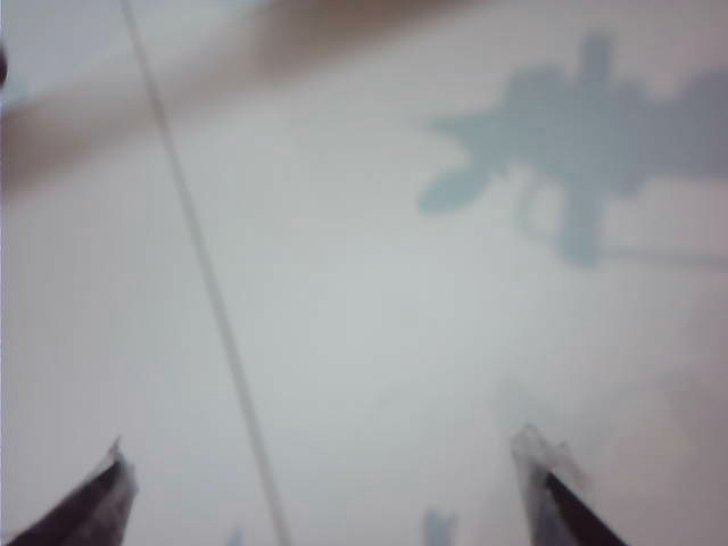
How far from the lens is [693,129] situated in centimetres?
33.7

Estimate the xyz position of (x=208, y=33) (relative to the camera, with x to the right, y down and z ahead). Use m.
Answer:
(-0.159, -0.232, 0.500)

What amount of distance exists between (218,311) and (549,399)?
0.199 m

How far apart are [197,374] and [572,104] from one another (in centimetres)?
30.9

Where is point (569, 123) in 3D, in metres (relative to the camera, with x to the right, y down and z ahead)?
(0.135, -0.104, 0.358)

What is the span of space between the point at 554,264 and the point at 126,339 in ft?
0.865

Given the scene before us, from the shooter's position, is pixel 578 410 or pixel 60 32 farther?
pixel 60 32

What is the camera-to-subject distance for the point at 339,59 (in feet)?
1.450

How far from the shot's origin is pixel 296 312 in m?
0.313

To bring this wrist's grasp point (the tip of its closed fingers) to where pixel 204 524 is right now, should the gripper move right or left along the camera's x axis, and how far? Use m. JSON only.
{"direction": "left", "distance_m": 0.074}

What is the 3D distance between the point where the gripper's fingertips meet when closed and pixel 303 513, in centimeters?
17.4

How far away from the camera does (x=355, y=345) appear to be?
0.965 ft

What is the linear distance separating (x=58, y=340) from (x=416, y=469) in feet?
0.790

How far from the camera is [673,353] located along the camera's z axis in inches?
10.34

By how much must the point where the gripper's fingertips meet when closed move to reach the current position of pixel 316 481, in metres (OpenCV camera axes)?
(-0.019, 0.065, 0.162)

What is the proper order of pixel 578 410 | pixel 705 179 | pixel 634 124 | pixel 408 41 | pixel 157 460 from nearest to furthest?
pixel 578 410 < pixel 157 460 < pixel 705 179 < pixel 634 124 < pixel 408 41

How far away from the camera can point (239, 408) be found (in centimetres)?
28.4

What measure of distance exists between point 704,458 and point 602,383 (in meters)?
0.052

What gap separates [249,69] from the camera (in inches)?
17.96

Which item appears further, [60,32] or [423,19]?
[60,32]

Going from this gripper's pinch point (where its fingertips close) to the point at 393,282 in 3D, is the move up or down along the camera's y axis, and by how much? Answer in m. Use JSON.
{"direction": "up", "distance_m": 0.033}

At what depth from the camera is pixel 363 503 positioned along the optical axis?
0.248 m

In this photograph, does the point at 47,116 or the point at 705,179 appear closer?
the point at 705,179

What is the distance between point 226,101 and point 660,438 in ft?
1.287

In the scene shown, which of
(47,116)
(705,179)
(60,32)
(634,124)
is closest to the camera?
(705,179)

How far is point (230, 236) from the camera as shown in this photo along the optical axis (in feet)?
1.164

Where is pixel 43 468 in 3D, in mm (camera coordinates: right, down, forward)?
(-181, 106, 284)
